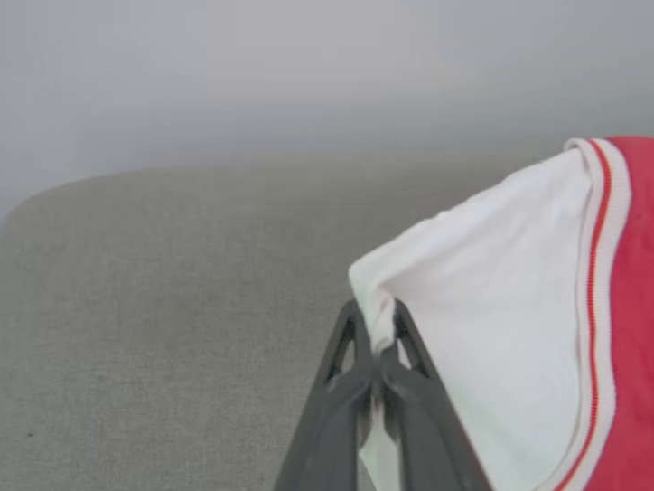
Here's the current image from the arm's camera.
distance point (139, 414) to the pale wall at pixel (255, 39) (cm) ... 32.4
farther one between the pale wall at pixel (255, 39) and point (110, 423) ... pale wall at pixel (255, 39)
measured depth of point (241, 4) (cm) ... 38.2
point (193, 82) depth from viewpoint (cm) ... 46.9
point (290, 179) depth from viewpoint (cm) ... 39.9
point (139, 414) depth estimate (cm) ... 31.7
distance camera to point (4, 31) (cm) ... 42.9
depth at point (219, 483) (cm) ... 29.2
